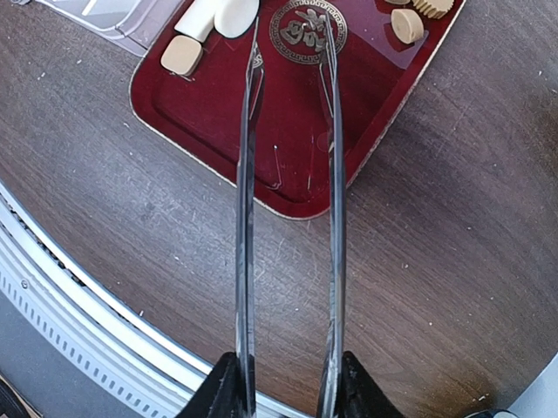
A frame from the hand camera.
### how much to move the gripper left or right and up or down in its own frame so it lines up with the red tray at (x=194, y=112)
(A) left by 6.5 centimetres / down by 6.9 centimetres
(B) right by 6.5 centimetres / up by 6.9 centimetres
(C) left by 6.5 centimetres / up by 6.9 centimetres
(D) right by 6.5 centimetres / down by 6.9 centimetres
C

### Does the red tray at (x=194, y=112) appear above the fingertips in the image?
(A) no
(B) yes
B

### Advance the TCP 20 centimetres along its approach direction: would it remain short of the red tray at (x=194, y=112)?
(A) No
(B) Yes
A

